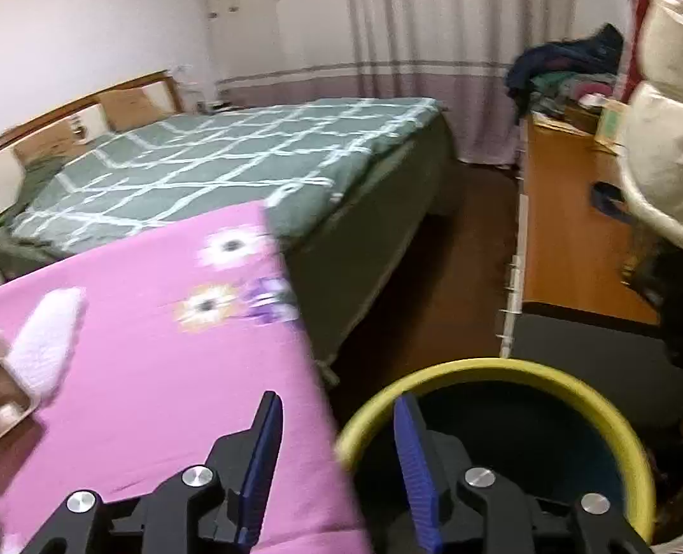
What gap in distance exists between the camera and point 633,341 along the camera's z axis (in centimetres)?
48.4

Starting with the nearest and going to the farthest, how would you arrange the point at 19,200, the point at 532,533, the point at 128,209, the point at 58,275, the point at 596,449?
the point at 532,533 → the point at 596,449 → the point at 58,275 → the point at 128,209 → the point at 19,200

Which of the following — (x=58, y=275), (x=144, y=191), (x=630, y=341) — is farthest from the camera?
(x=144, y=191)

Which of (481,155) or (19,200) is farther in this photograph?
(481,155)

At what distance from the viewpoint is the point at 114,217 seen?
43.70 inches

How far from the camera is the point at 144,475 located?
195 millimetres

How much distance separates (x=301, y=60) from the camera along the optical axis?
110.94 inches

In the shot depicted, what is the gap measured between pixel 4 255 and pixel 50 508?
182.9 cm

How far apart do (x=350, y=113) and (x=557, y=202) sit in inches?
49.59

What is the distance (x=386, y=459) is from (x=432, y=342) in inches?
43.75

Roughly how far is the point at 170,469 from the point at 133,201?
124.4cm

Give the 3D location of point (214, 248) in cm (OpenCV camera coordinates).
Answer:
(-13.2, -3.1, 39.6)

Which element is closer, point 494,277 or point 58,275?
point 58,275

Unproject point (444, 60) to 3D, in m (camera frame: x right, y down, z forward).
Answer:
(0.729, -1.552, 2.419)

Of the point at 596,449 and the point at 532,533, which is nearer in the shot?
the point at 532,533

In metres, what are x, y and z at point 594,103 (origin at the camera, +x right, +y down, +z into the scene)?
(1.126, -0.801, 1.358)

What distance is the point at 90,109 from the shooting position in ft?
6.823

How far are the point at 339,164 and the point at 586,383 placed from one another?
0.850 metres

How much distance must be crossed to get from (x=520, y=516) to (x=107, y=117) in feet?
9.544

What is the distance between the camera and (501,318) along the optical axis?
1.418 meters

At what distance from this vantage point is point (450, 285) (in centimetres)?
161.8

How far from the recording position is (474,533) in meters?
0.060

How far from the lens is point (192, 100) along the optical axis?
2973 millimetres
